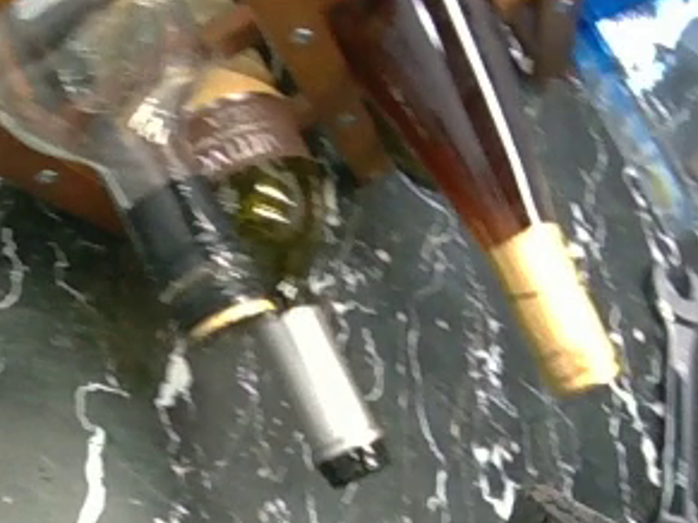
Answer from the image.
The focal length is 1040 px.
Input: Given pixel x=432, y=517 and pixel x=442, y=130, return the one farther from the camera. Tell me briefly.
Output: Pixel x=432, y=517 lies farther out.
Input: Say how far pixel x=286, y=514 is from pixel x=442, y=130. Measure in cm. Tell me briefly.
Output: I get 18.3 centimeters.
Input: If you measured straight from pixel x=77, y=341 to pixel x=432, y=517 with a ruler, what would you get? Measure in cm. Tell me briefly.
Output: 19.5 centimeters or so.
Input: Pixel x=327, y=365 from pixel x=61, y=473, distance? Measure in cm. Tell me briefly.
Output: My estimate is 12.1 centimeters.
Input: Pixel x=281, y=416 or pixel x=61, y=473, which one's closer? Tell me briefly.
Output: The nearer one is pixel x=61, y=473.
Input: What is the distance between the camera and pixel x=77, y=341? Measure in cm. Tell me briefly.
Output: Somewhere near 44.6 centimeters.
